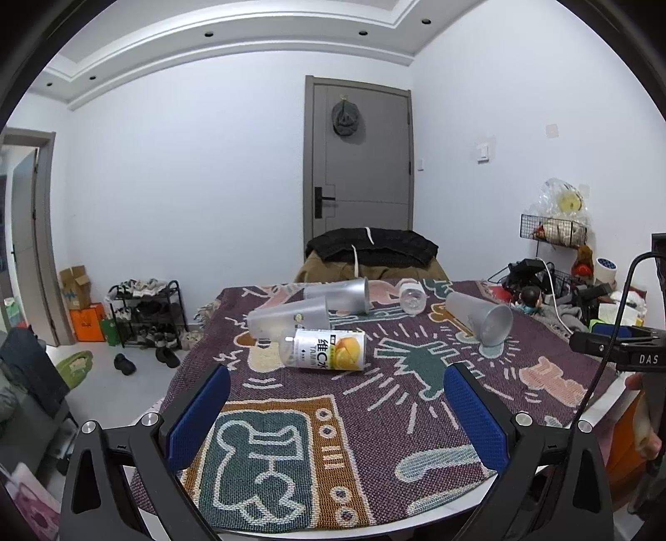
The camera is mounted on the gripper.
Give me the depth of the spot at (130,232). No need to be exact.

about 1.56 m

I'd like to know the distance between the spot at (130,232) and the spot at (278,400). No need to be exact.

about 2.11 m

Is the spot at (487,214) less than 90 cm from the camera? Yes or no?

no

